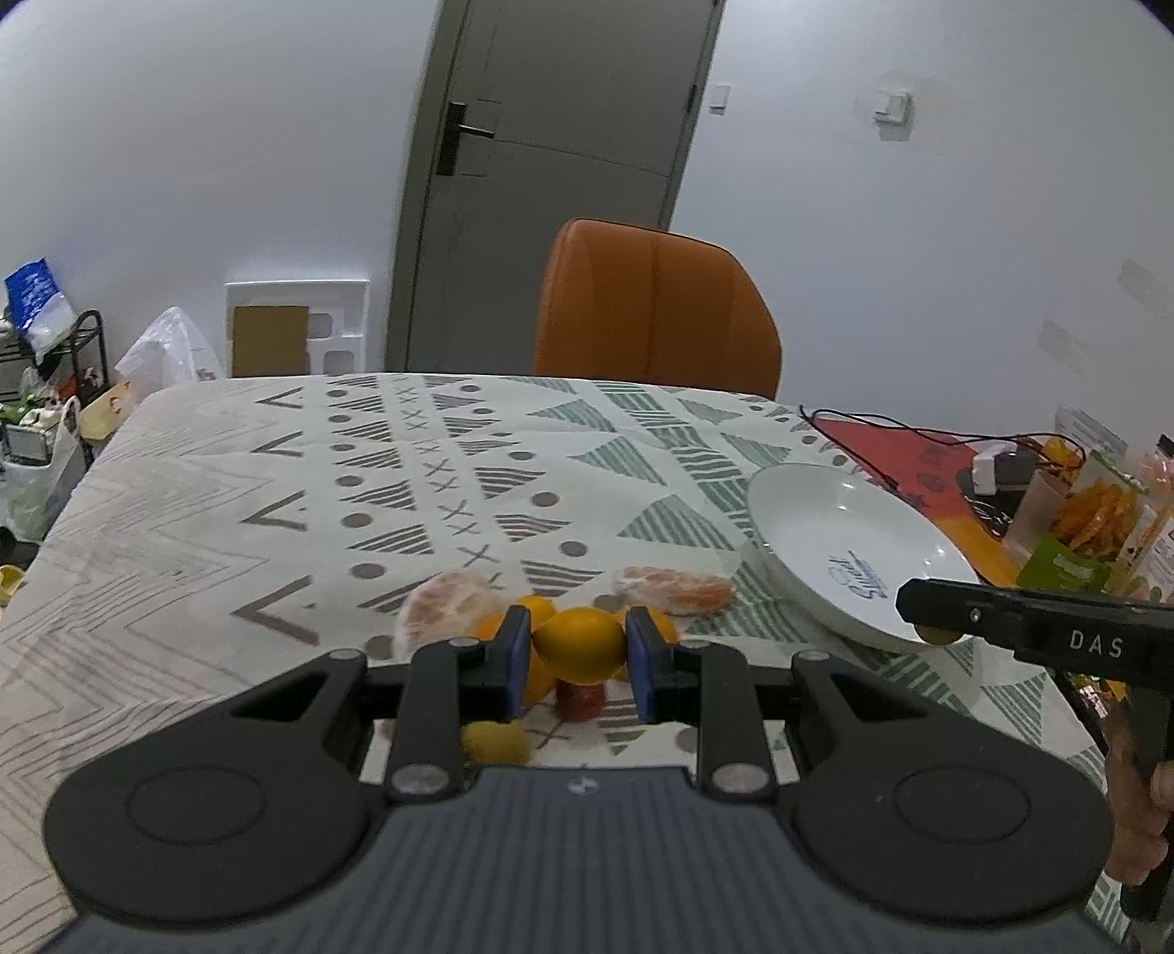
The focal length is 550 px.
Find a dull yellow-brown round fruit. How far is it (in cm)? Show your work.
Pixel: (580, 643)
Edges: (550, 670), (617, 620)
Apparent size = sqrt((617 - 550)^2 + (670 - 620)^2) = 84 px
Actual size ≈ 2.2 cm
Depth = focal length * actual size / apparent size = 550 * 2.2 / 84 = 14.4 cm
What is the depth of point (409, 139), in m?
1.28
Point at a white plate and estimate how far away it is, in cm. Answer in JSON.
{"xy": [845, 544], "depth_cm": 40.2}
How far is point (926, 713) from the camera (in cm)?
6.6
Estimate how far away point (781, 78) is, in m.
1.12
